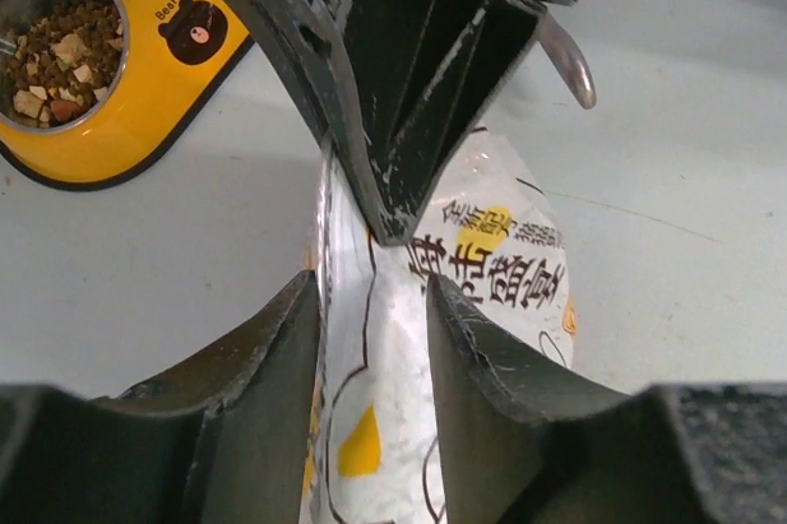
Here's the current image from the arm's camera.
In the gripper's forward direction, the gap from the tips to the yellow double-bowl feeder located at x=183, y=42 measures twenty-nine centimetres.
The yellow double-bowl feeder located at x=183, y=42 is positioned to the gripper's left.
